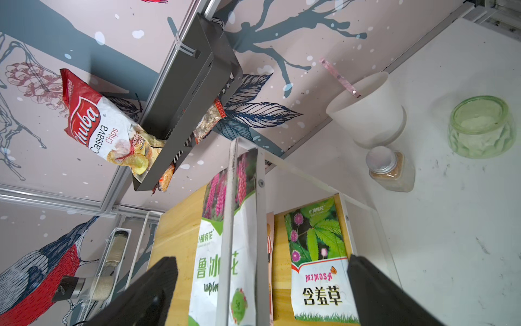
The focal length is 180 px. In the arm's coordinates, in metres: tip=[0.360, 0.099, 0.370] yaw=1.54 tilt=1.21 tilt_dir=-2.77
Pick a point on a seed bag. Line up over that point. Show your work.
Seed bag: pixel (205, 283)
Going straight down, the gripper lands at: (420, 282)
Error right in the image ~ -0.105 m
Error up in the image ~ -0.006 m
Image right, in the arm's axes = (cos(yaw), sin(yaw)) = (cos(1.54), sin(1.54)) = (0.031, 1.000)
Image up, in the arm's axes = (-sin(yaw), cos(yaw)) = (-1.000, 0.031)
Move = error right * image right + error up * image up = -0.105 * (0.031, 1.000) + (-0.006) * (-1.000, 0.031) = (0.003, -0.105) m
Goal = tip + move = (0.360, 0.099) + (0.003, -0.105) = (0.363, -0.006) m
Length of the move = sqrt(0.003**2 + (-0.105)**2) = 0.105 m
Lined up before the move (within 0.02 m)? 0.105 >= 0.02, so no
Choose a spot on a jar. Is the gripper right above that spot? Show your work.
Jar: pixel (391, 170)
Going straight down, the gripper lands at: (420, 282)
Error right in the image ~ 0.036 m, after correcting for the viewing angle (in raw pixels, the point is left of the landing spot)
Error up in the image ~ 0.143 m
Image right, in the arm's axes = (cos(yaw), sin(yaw)) = (cos(1.54), sin(1.54)) = (0.031, 1.000)
Image up, in the arm's axes = (-sin(yaw), cos(yaw)) = (-1.000, 0.031)
Move = error right * image right + error up * image up = 0.036 * (0.031, 1.000) + 0.143 * (-1.000, 0.031) = (-0.142, 0.040) m
Goal = tip + move = (0.360, 0.099) + (-0.142, 0.040) = (0.218, 0.139) m
Length of the move = sqrt((-0.142)**2 + 0.040**2) = 0.148 m
Lined up (within 0.02 m)? 0.148 >= 0.02, so no
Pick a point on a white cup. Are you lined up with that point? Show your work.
White cup: pixel (371, 117)
Going straight down, the gripper lands at: (420, 282)
Error right in the image ~ 0.042 m, after correcting for the viewing angle (in raw pixels, the point is left of the landing spot)
Error up in the image ~ 0.233 m
Image right, in the arm's axes = (cos(yaw), sin(yaw)) = (cos(1.54), sin(1.54)) = (0.031, 1.000)
Image up, in the arm's axes = (-sin(yaw), cos(yaw)) = (-1.000, 0.031)
Move = error right * image right + error up * image up = 0.042 * (0.031, 1.000) + 0.233 * (-1.000, 0.031) = (-0.232, 0.049) m
Goal = tip + move = (0.360, 0.099) + (-0.232, 0.049) = (0.128, 0.148) m
Length of the move = sqrt((-0.232)**2 + 0.049**2) = 0.237 m
Lined up (within 0.02 m)? 0.237 >= 0.02, so no
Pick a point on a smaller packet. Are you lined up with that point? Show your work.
Smaller packet: pixel (214, 114)
Going straight down, the gripper lands at: (420, 282)
Error right in the image ~ -0.154 m
Error up in the image ~ 0.238 m
Image right, in the arm's axes = (cos(yaw), sin(yaw)) = (cos(1.54), sin(1.54)) = (0.031, 1.000)
Image up, in the arm's axes = (-sin(yaw), cos(yaw)) = (-1.000, 0.031)
Move = error right * image right + error up * image up = -0.154 * (0.031, 1.000) + 0.238 * (-1.000, 0.031) = (-0.243, -0.147) m
Goal = tip + move = (0.360, 0.099) + (-0.243, -0.147) = (0.117, -0.048) m
Length of the move = sqrt((-0.243)**2 + (-0.147)**2) = 0.284 m
Lined up (within 0.02 m)? 0.284 >= 0.02, so no
